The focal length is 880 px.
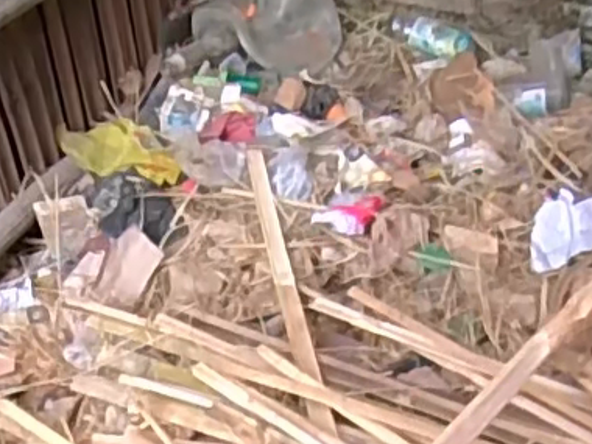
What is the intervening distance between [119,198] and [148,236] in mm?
104

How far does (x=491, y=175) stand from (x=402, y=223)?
19.9cm

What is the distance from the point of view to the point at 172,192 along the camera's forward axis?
1.24m

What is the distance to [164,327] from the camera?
39.51 inches

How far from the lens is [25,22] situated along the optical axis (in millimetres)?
1178

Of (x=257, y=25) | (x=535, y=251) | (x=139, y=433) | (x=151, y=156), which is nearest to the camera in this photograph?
(x=139, y=433)

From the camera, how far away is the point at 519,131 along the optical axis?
130.9 centimetres

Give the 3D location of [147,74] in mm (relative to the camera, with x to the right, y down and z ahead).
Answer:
(-245, -244, 1440)

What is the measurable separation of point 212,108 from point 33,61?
0.30 m

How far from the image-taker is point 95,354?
3.322 feet

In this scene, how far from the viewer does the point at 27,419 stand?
92.3 centimetres

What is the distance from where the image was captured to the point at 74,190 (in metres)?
1.25

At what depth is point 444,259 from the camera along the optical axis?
1087mm

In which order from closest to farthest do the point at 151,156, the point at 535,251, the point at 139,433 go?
the point at 139,433 < the point at 535,251 < the point at 151,156

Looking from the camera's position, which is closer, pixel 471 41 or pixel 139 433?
pixel 139 433

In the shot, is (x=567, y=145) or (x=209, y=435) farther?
(x=567, y=145)

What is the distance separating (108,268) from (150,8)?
21.28 inches

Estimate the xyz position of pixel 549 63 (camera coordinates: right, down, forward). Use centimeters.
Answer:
(40.9, -25.7, 145.0)

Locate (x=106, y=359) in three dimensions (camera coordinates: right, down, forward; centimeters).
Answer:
(-21.9, 15.9, 100.3)

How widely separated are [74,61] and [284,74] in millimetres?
348

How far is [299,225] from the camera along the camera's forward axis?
3.776 feet

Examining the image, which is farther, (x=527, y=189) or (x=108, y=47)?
(x=108, y=47)

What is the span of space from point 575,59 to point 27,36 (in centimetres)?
85.0
